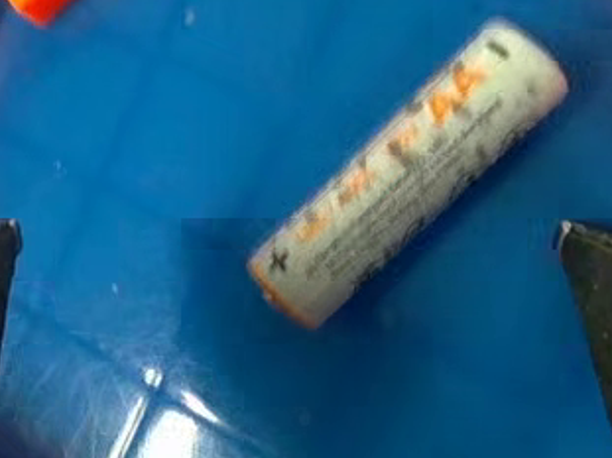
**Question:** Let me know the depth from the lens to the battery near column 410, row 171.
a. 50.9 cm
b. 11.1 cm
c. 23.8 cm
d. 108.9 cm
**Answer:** b

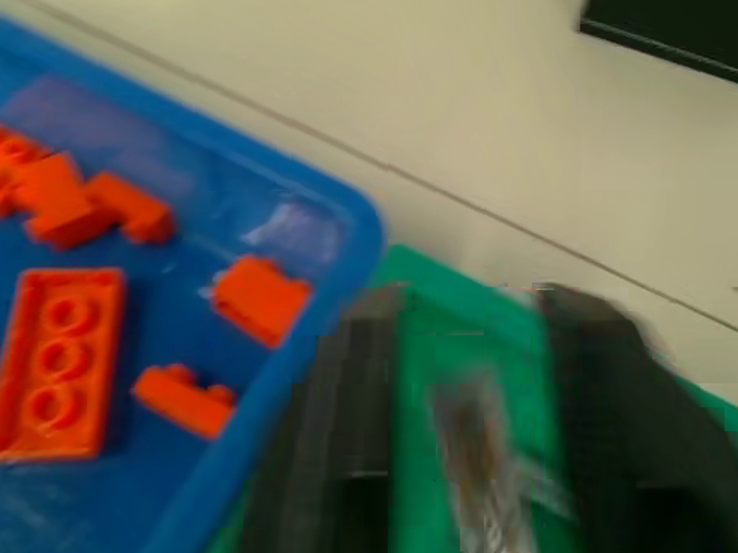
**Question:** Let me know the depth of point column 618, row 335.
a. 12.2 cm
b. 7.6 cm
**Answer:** b

